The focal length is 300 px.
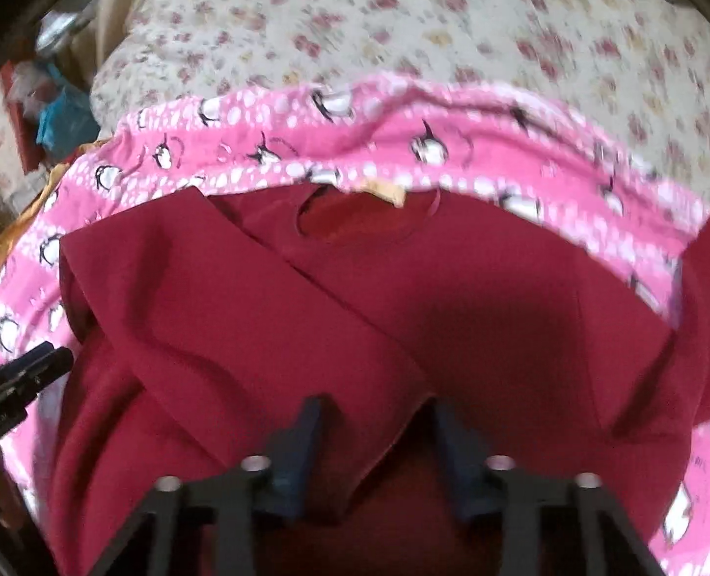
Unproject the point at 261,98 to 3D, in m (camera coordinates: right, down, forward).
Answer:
(-0.111, -0.226, 0.294)

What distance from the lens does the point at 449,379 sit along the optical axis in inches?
4.96

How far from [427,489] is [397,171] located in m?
0.260

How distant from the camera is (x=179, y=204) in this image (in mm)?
213

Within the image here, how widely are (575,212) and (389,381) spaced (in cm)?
23.1

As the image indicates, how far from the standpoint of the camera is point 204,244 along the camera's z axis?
0.609 ft

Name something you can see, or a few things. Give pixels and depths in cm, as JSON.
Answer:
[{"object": "dark red small shirt", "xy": [491, 315], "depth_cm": 14.6}]

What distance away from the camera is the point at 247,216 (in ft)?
0.779

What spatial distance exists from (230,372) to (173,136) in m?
0.411

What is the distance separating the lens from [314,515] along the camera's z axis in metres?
0.084

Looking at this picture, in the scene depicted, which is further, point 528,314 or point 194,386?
point 528,314

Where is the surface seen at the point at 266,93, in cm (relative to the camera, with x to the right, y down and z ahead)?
(-10.4, -23.1, 29.1)

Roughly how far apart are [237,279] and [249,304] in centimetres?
2.2

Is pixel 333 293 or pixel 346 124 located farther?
pixel 346 124

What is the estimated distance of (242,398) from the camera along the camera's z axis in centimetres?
11.9

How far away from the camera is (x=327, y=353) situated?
13.2 centimetres

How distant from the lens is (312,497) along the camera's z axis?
0.286 feet

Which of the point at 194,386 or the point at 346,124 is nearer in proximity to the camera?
the point at 194,386
